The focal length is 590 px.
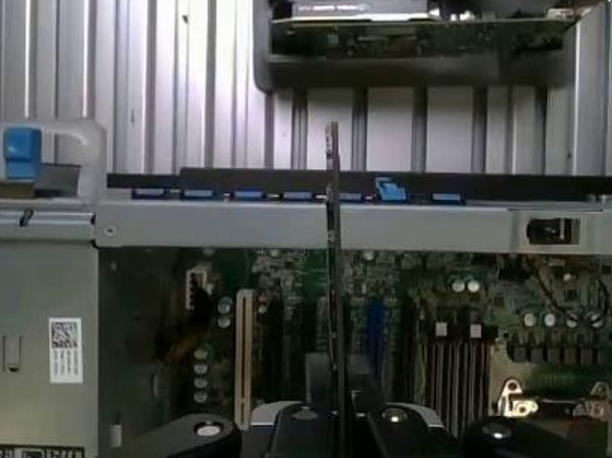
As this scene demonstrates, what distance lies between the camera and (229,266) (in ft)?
1.232

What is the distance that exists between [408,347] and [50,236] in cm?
23.0

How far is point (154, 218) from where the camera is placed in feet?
0.725

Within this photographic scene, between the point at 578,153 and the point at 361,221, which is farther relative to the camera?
the point at 578,153

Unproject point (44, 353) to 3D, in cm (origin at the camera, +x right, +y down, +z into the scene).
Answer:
(-10.2, 4.9, 22.9)

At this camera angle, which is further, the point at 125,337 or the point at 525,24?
the point at 525,24

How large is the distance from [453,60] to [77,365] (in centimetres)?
28.5

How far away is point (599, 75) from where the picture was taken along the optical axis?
387 millimetres

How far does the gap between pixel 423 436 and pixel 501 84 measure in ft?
1.073

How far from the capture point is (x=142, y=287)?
29.0cm

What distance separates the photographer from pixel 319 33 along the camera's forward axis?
1.045ft

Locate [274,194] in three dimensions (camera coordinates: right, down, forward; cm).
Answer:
(-2.0, -2.2, 37.3)

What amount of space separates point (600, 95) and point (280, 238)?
0.912 feet

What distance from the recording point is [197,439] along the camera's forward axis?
0.101 metres

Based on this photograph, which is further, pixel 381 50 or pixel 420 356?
pixel 420 356

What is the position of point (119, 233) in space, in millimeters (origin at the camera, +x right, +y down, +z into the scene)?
(-70, 2, 222)

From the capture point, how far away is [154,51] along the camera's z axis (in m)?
0.383

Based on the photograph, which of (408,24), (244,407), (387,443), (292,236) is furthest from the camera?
(244,407)

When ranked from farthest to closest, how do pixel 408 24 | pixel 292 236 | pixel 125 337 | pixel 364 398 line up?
1. pixel 408 24
2. pixel 125 337
3. pixel 292 236
4. pixel 364 398

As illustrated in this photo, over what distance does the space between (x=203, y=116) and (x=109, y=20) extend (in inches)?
3.54

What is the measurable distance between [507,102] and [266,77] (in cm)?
15.9

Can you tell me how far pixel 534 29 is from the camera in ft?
1.018

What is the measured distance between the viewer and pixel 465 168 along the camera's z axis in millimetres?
390
